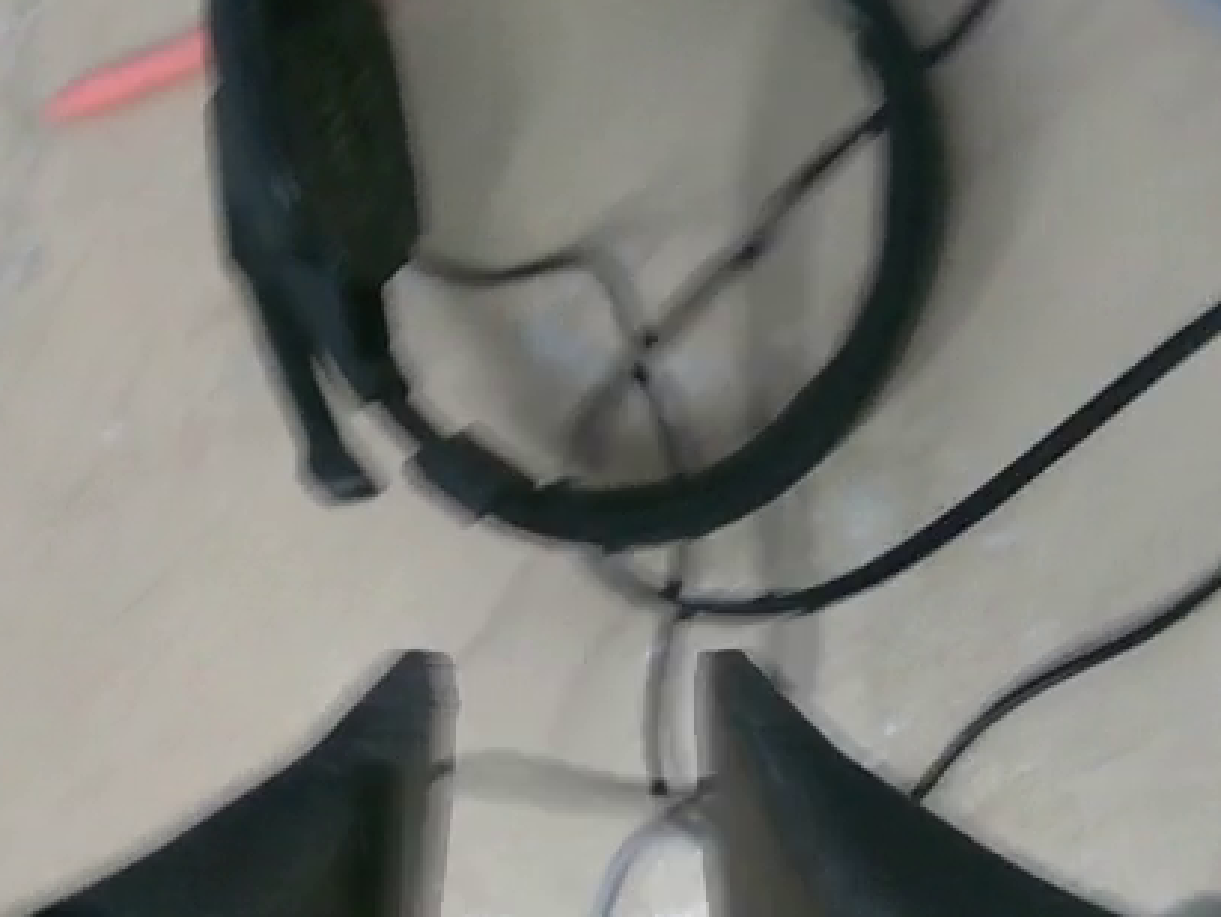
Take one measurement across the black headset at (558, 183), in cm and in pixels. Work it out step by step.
Real size ≈ 16.8 cm
Endpoints: (223, 193), (946, 172)
Size in pixels = sqrt((946 - 223)^2 + (193 - 172)^2) = 723 px
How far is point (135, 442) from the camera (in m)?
0.432
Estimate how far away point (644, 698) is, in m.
0.354
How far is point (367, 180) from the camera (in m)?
0.331
